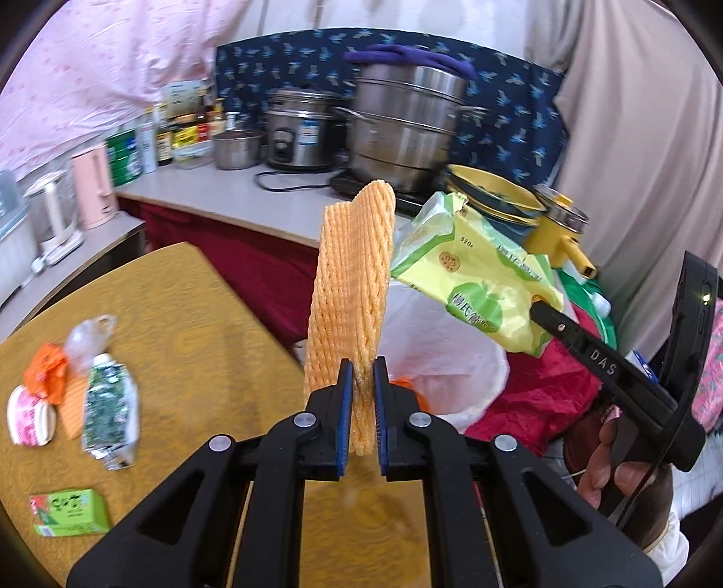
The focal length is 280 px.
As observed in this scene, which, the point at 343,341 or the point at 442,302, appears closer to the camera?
the point at 343,341

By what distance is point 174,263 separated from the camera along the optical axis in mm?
420

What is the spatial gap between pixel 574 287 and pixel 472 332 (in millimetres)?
490

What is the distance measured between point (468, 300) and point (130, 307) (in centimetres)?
46.2

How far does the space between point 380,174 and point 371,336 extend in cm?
55.8

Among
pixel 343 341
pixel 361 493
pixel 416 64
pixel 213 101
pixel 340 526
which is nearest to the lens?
pixel 343 341

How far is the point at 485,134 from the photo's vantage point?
75.5 cm

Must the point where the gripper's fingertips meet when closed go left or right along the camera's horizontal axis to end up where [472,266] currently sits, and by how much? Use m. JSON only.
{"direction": "right", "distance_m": 0.091}

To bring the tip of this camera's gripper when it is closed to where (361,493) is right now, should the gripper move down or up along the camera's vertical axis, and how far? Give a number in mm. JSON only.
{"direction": "down", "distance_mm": 155}

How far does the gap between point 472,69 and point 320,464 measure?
735 millimetres

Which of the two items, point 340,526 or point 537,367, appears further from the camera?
point 537,367

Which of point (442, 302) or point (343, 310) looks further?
point (442, 302)

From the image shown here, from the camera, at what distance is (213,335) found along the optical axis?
327 millimetres

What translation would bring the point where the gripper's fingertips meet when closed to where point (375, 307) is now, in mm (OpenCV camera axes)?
(7, -28, 4)

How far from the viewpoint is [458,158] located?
0.861 m

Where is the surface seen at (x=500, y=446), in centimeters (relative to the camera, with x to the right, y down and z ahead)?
(3.7, 4.1, 6.0)

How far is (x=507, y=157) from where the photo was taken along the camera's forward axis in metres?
0.699

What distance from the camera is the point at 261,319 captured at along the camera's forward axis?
0.834 meters

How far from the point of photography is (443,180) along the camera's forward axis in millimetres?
644

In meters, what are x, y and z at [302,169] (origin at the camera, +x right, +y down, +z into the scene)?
(-0.177, -0.368, 0.755)

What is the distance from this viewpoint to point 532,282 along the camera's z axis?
0.633 feet

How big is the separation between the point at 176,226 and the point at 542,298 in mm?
848

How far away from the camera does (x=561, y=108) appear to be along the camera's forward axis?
536mm

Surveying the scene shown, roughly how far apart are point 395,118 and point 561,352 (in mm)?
692

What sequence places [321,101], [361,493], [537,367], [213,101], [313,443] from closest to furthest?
[313,443] < [361,493] < [537,367] < [321,101] < [213,101]

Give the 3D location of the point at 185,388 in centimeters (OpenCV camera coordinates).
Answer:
(-20.3, 10.9, 25.9)

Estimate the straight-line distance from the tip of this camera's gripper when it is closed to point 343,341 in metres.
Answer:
0.020
